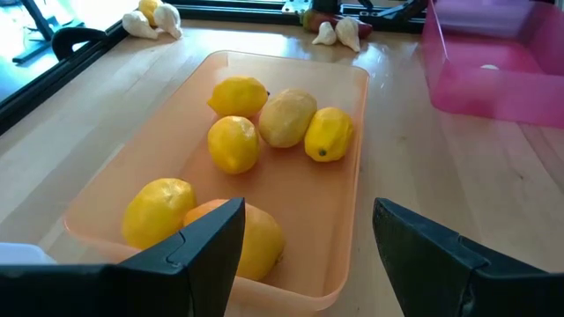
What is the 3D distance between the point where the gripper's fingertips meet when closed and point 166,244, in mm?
57

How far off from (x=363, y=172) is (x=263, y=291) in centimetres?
17.7

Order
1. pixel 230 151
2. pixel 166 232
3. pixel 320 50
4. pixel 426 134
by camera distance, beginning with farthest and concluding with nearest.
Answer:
pixel 320 50
pixel 426 134
pixel 230 151
pixel 166 232

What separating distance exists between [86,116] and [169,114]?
15.7cm

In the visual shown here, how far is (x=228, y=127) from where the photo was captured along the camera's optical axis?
0.895 feet

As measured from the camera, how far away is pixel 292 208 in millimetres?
263

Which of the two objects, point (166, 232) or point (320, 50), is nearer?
point (166, 232)

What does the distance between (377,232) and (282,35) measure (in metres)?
0.497

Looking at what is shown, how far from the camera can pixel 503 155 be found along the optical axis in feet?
1.017

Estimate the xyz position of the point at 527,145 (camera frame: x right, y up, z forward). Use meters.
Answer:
(0.276, 0.018, 0.321)

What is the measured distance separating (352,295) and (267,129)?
0.168 meters

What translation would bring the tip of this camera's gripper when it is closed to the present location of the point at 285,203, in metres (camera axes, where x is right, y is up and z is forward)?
(-0.009, -0.021, 0.157)

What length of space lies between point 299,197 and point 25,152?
0.312m

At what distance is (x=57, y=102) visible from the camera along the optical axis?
0.383 metres

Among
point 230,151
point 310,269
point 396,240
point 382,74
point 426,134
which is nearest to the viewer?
point 396,240

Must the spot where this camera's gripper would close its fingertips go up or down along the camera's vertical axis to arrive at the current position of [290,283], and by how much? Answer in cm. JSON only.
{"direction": "down", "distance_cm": 7.4}

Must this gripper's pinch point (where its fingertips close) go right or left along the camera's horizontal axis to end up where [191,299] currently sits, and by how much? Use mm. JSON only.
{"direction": "left", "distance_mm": 30}

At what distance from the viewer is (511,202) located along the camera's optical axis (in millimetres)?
268

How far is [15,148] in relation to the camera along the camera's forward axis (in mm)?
322

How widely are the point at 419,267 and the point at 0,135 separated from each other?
461 mm

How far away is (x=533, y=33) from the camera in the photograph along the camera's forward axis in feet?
1.514

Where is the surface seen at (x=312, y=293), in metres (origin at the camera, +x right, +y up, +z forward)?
(0.021, -0.098, 0.211)

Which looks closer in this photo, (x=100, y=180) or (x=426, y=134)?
(x=100, y=180)

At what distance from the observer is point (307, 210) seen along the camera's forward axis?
0.261 metres

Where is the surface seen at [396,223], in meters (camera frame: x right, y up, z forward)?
(0.034, -0.019, 0.087)

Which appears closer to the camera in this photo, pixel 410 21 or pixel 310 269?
pixel 310 269

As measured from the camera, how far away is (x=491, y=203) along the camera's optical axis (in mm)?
266
